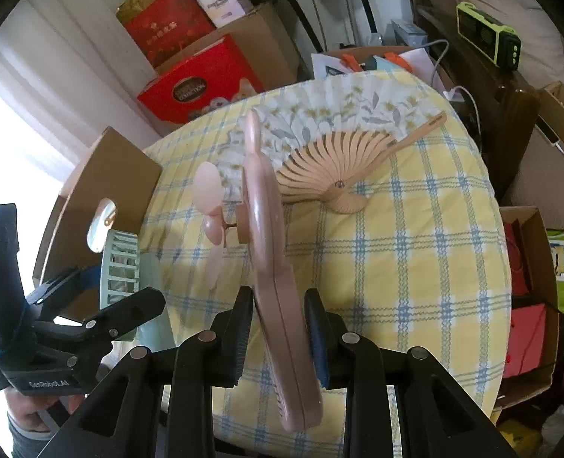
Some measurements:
Of the two, the round table at (x=415, y=246) and the folding paper fan at (x=340, y=108), which one is farther back? Format: JSON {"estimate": "folding paper fan"}
Of the two, the spot at pixel (x=415, y=104) and the pink hand fan at (x=273, y=254), which one is farther back? Format: JSON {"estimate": "spot at pixel (x=415, y=104)"}
Of the two, the spot at pixel (x=435, y=290) and the spot at pixel (x=173, y=212), which one is farther back? Format: JSON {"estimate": "spot at pixel (x=173, y=212)"}
Of the two, the spot at pixel (x=322, y=88) and the spot at pixel (x=299, y=405), which one is farther back? Format: JSON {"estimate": "spot at pixel (x=322, y=88)"}
Of the two, the spot at pixel (x=156, y=361) and the spot at pixel (x=279, y=118), which one is farther back? Format: JSON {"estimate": "spot at pixel (x=279, y=118)"}
How much is the distance from the round table at (x=415, y=246) to the folding paper fan at (x=340, y=108)? I need it in centimeters. Format: JSON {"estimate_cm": 15.4}
What distance is there between the pink hand fan at (x=273, y=254) and the spot at pixel (x=322, y=88)? I need it in centimeters. Format: JSON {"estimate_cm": 22.9}
